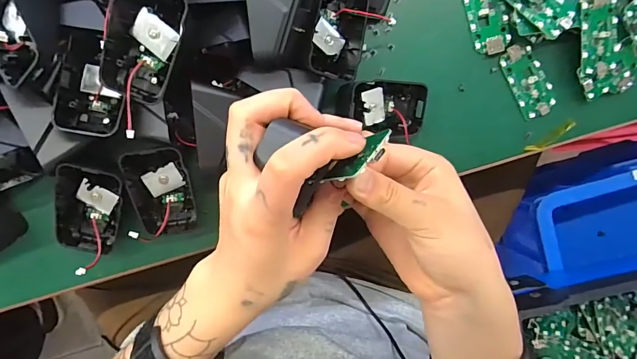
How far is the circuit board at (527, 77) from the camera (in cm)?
33.0
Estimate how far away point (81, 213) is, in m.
0.278
